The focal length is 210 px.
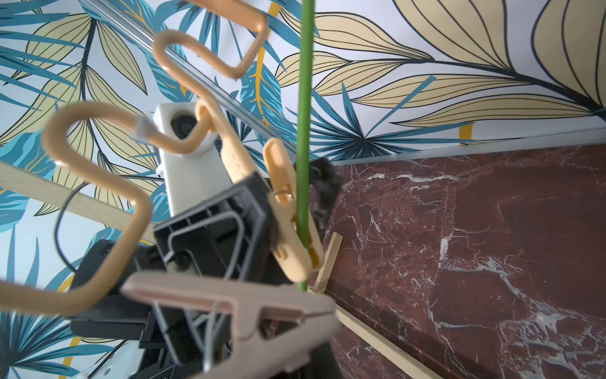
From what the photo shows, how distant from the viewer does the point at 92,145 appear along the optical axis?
1.731 feet

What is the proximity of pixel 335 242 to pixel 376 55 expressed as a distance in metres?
0.357

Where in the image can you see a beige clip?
(288, 230)

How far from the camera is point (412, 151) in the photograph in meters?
0.491

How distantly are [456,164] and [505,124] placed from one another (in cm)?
8.2

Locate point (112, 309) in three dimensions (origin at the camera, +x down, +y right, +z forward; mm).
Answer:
(83, -133, 153)

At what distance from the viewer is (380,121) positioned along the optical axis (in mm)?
459

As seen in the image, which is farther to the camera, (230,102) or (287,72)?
(230,102)

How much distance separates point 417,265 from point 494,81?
273 millimetres

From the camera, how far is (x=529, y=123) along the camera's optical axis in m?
0.316

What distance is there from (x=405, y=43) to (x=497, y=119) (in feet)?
0.613

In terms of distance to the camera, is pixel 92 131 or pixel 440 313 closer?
pixel 440 313

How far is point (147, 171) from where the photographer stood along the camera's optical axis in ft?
1.923

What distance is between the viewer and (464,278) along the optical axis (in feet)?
0.977

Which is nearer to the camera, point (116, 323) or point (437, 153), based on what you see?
point (116, 323)

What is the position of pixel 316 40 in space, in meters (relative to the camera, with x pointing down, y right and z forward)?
(-0.233, 0.032, 0.364)

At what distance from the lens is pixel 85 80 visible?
0.520 metres

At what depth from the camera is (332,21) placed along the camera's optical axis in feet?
1.065
